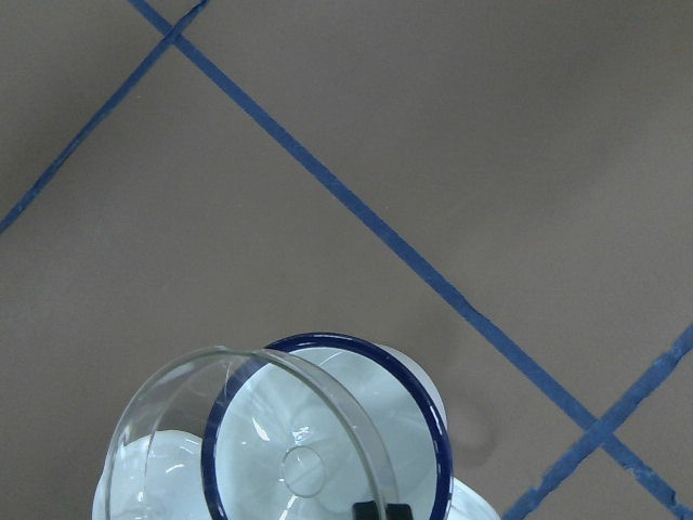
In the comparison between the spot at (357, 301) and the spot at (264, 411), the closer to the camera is the spot at (264, 411).
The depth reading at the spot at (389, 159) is thirty-three centimetres.
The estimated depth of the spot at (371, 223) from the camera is thirty-three centimetres.
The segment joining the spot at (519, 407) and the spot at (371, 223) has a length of fourteen centimetres.
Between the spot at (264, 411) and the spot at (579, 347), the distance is eighteen centimetres.
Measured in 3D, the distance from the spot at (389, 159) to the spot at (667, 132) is sixteen centimetres.
